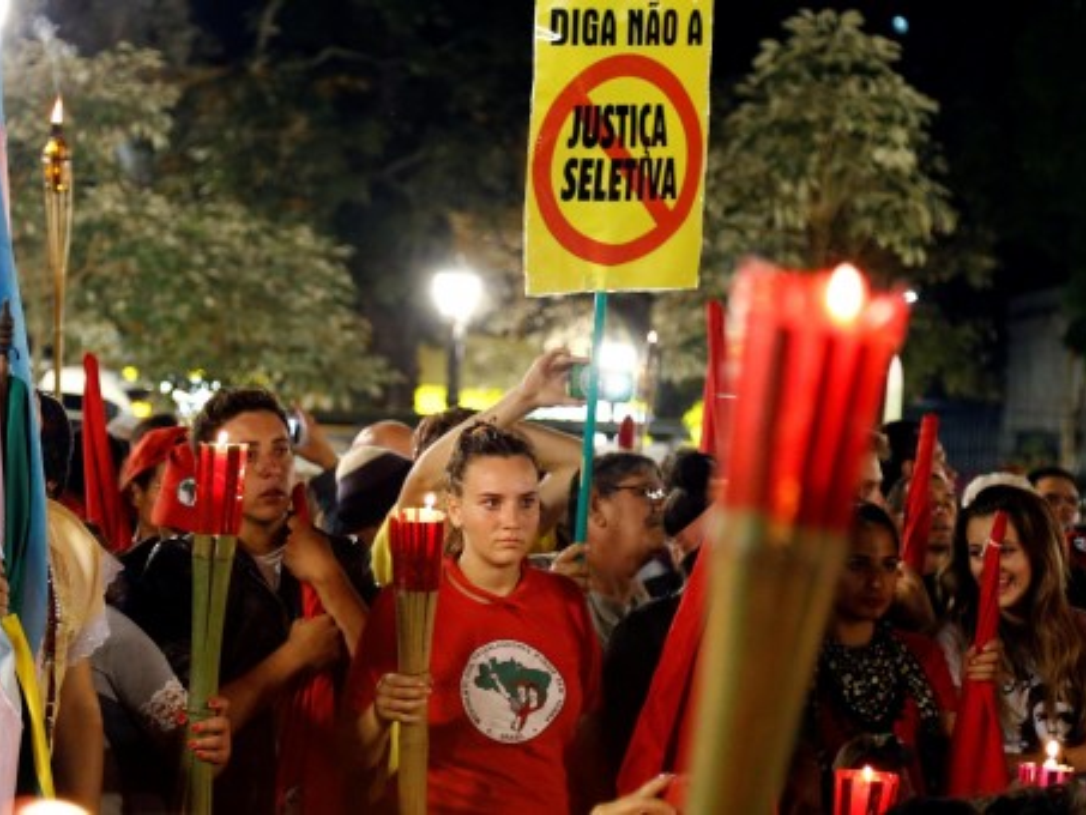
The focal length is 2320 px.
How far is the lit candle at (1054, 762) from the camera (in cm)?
395.9
